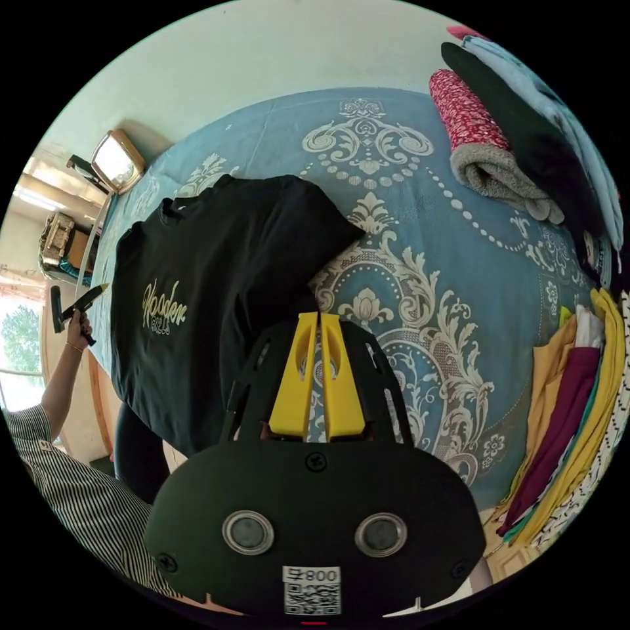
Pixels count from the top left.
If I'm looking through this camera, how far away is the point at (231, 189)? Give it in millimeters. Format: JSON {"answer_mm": 257}
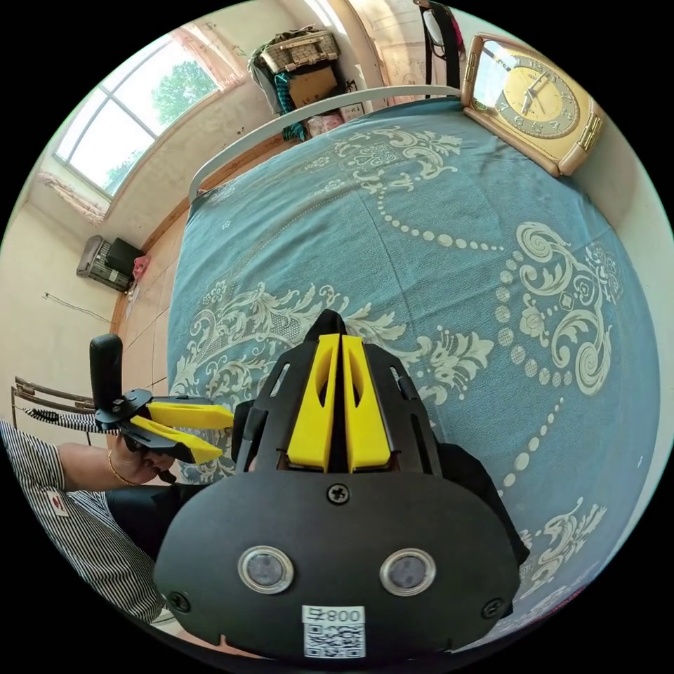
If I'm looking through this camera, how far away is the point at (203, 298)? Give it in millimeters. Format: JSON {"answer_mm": 255}
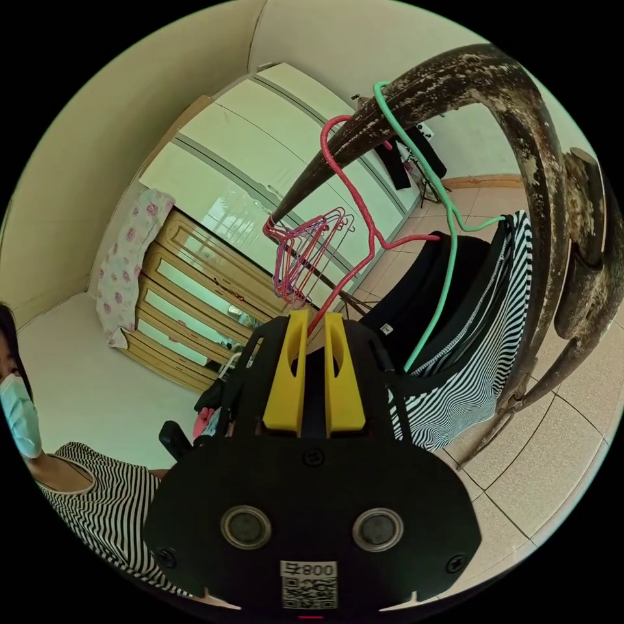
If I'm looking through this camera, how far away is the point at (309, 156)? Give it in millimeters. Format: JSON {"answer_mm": 1713}
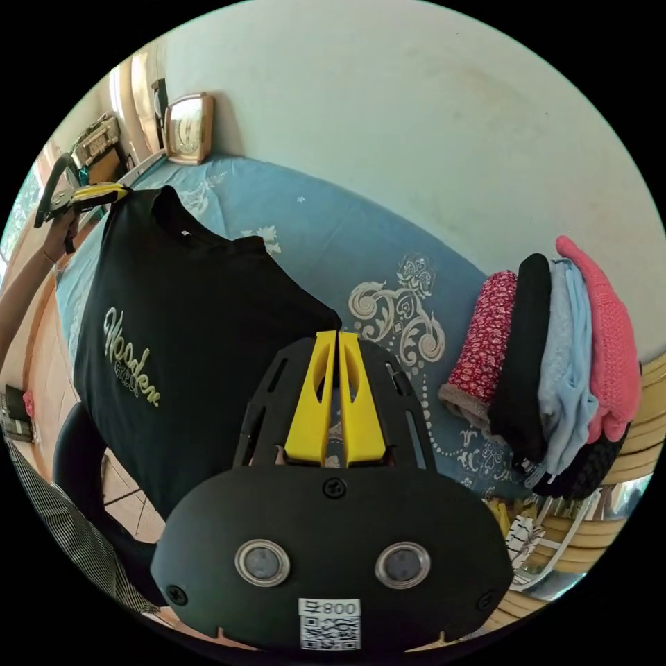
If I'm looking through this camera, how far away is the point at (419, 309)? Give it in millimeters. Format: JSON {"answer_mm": 398}
